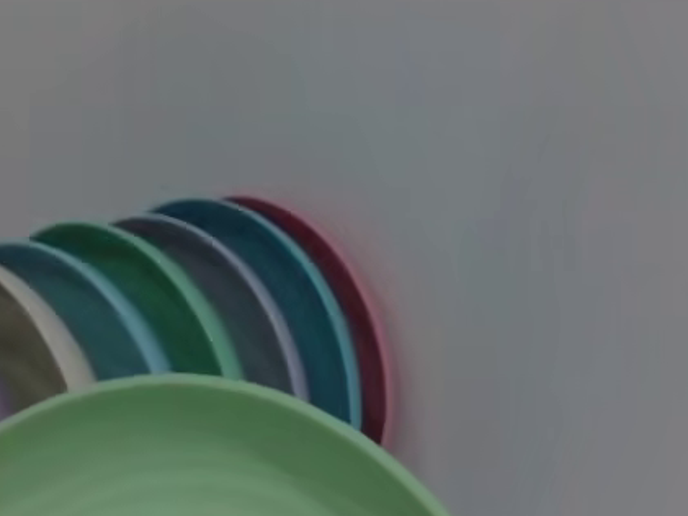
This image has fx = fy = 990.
Prompt: How far does the point at column 329, row 13 lie from the point of view of this shot? (Unit: m) Just the number.
Response: 0.459

Prompt: Check which of the point at column 314, row 116 and the point at column 35, row 51 is farther from the camera.
Response: point at column 35, row 51

Prompt: Judging by depth only, is the point at column 48, row 92 nearer to the viewer than the point at column 478, row 213?
Response: no

Prompt: At what distance from the camera does the point at column 538, row 206 appear? (Unit: m) Just the number.
Response: 0.423

Prompt: What's the range from the camera to the point at column 33, row 322? (Unit: m) Just the number.
Response: 0.356

Prompt: Please estimate how far the point at column 538, row 206 lies from the point at column 314, row 116. (Unit: m) Just the number.
Response: 0.119

